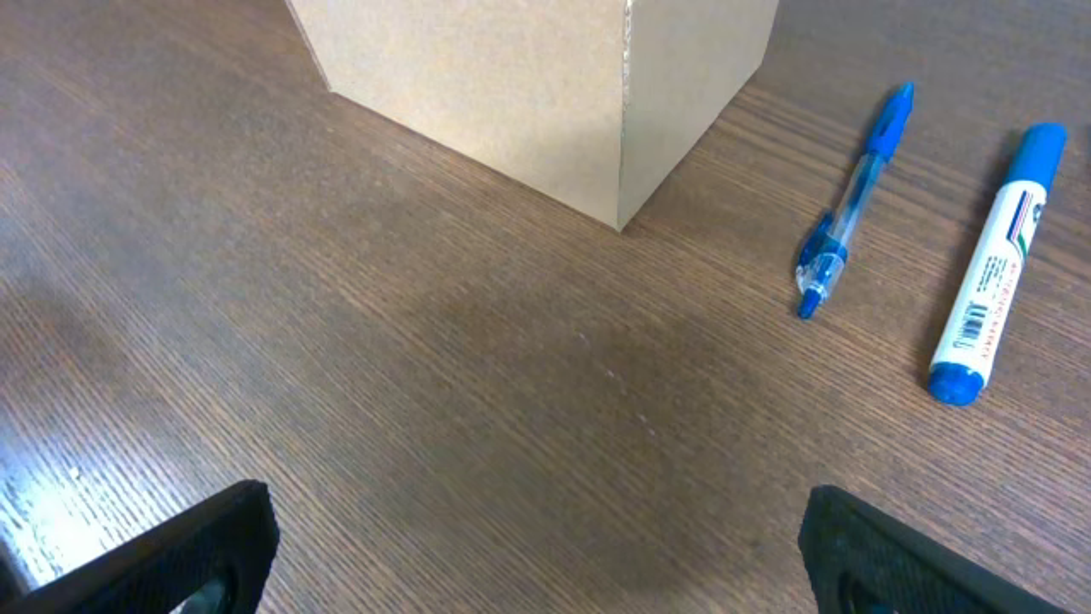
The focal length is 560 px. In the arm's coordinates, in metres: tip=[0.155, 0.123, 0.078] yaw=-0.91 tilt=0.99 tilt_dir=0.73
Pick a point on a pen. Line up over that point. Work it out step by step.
Pen: pixel (853, 196)
Going straight down, the gripper lands at: (569, 571)
Offset right in the image ~ 0.121 m
Offset up in the image ~ 0.140 m
Image right, in the arm's axes = (cos(yaw), sin(yaw)) = (cos(-0.91), sin(-0.91)) = (0.614, -0.790)
Image up, in the arm's axes = (-sin(yaw), cos(yaw)) = (0.790, 0.614)
Move = offset right * image right + offset up * image up = 0.121 * (0.614, -0.790) + 0.140 * (0.790, 0.614) = (0.185, -0.010) m
Goal = tip + move = (0.155, 0.123) + (0.185, -0.010) = (0.340, 0.113) m
Distance to move = sqrt(0.185**2 + (-0.010)**2) = 0.185 m
Lined up before the move (within 0.02 m)? 0.185 >= 0.02, so no
